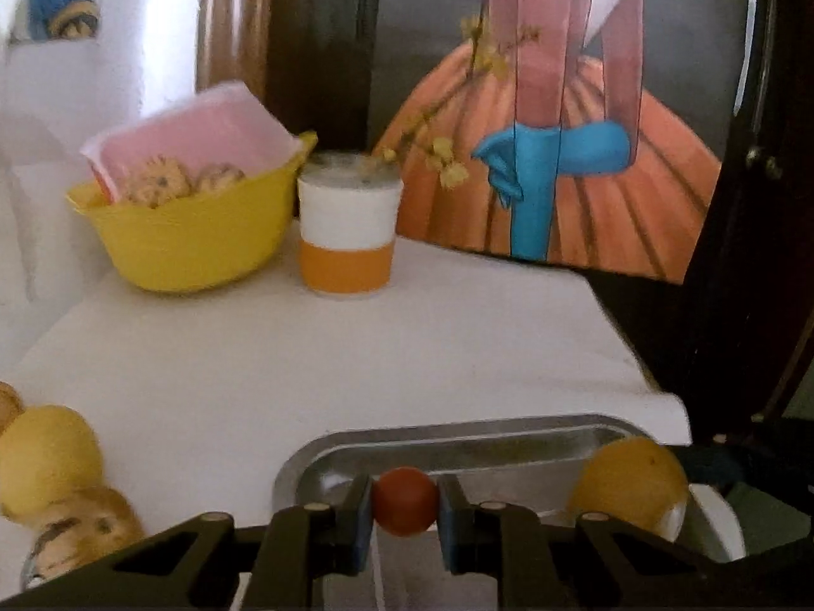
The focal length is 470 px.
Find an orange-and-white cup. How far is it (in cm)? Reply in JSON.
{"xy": [349, 194], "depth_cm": 32.4}
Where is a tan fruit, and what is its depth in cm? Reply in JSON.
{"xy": [0, 403], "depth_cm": 19.3}
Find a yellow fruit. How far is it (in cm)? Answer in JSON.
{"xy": [634, 480], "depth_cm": 15.9}
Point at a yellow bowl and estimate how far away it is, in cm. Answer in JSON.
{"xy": [204, 240], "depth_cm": 31.2}
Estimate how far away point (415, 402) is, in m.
0.285
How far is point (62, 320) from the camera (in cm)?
31.7
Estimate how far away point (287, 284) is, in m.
0.391
